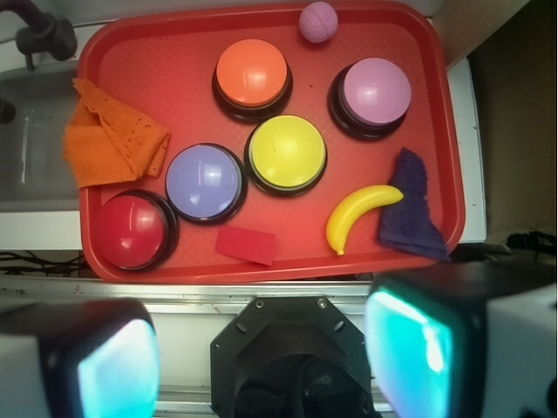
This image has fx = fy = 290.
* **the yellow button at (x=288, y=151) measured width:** 3.1 inches.
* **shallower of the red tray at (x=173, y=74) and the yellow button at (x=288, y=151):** The yellow button.
